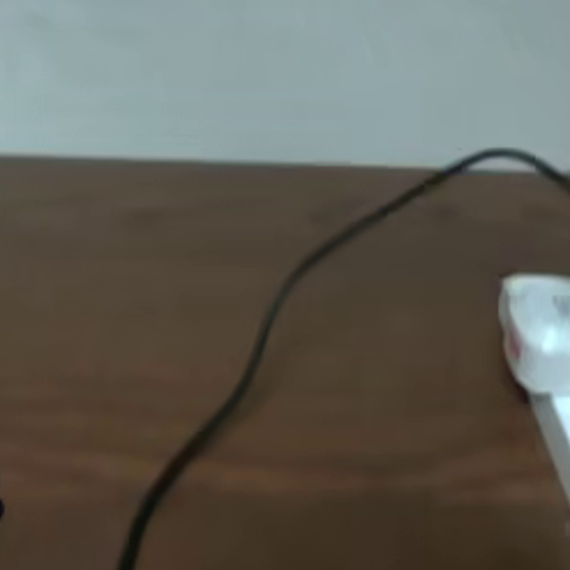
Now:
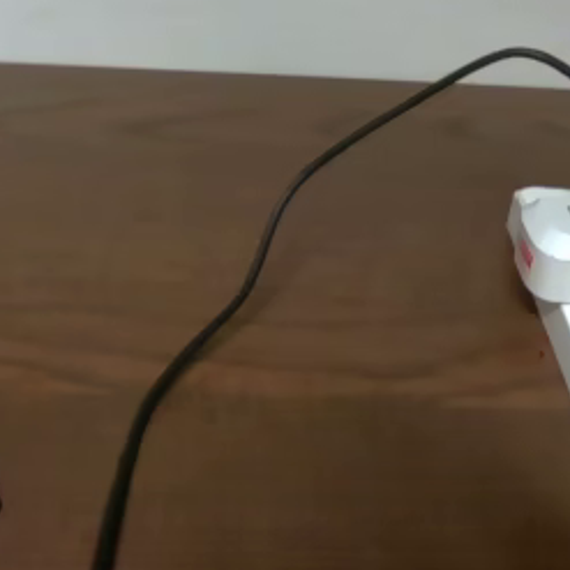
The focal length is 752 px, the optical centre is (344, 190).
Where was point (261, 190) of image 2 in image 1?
[258, 281]
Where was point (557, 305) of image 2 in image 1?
[547, 396]
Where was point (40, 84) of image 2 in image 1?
[42, 176]
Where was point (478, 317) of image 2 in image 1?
[471, 408]
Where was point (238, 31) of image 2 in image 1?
[235, 122]
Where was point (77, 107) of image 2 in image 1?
[78, 199]
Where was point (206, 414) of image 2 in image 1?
[204, 514]
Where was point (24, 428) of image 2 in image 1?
[23, 531]
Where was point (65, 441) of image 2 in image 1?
[65, 545]
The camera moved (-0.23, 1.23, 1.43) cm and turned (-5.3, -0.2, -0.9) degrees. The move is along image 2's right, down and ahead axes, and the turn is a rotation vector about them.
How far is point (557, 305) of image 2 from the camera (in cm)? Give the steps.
In image 1: (547, 396)
Lens distortion: small
Without the rotation = (547, 396) rotated by (5.3, 0.2, 0.9) degrees = (543, 326)
Shift in y = 326 - 305 = 21 px
Pixels from centre = 326 - 190 = 136 px
Depth = (focal length * move down - pixels from centre * move ahead) / shift = (752 * 1.23 - 136 * 1.43) / 21 = (924.96 - 194.48) / 21 = 730.48 / 21 = 34.8 cm
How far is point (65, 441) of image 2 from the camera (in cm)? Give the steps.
In image 1: (65, 545)
Lens distortion: small
Without the rotation = (65, 545) rotated by (5.3, 0.2, 0.9) degrees = (74, 459)
Shift in y = 459 - 441 = 18 px
Pixels from centre = 459 - 190 = 269 px
Depth = (focal length * move down - pixels from centre * move ahead) / shift = (752 * 1.23 - 269 * 1.43) / 18 = (924.96 - 384.67) / 18 = 540.29 / 18 = 30.0 cm
